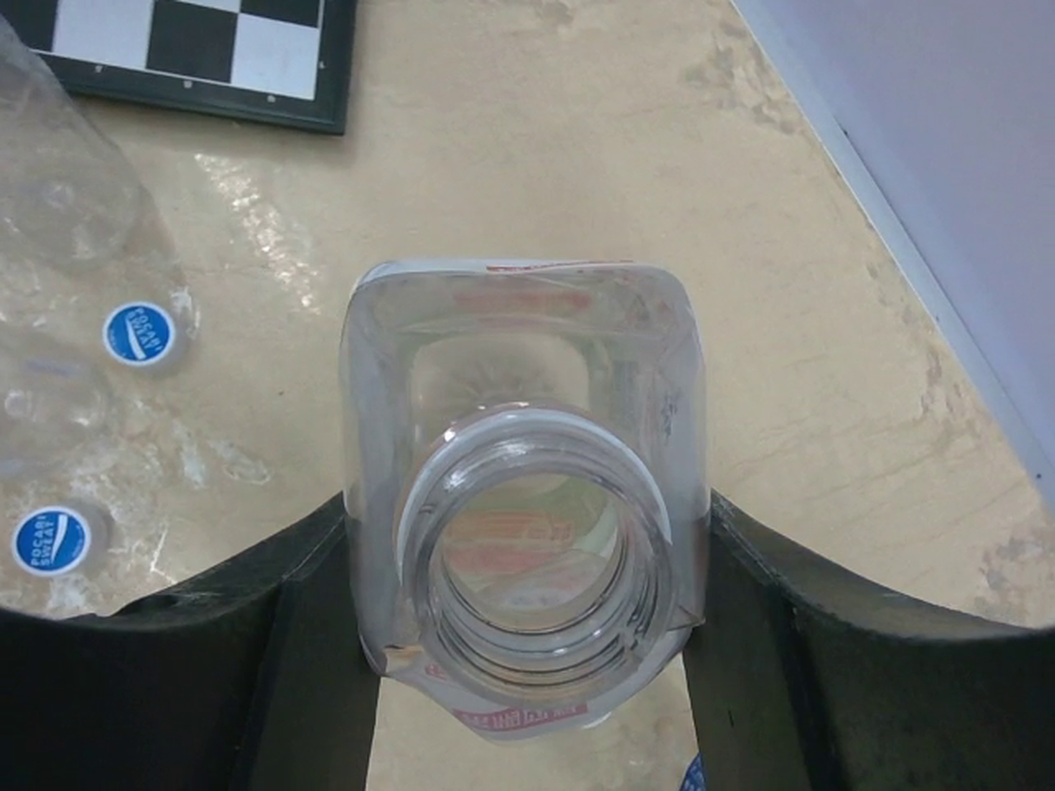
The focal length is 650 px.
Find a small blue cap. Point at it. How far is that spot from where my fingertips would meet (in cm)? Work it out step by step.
Where the fingertips would meet: at (534, 483), depth ~ 14.9 cm
Small blue cap: at (140, 336), depth ~ 27.8 cm
Forward = object depth - fingertip depth = 27.8 - 14.9 = 12.9 cm
Right of the fingertips ~ -17.1 cm
Down from the fingertips ~ -4.7 cm
Straight-line distance = sqrt(forward**2 + right**2 + down**2) = sqrt(12.9**2 + (-17.1)**2 + (-4.7)**2) = 21.9 cm
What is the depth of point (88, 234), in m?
0.289
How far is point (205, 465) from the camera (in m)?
0.293
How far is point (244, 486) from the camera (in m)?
0.296
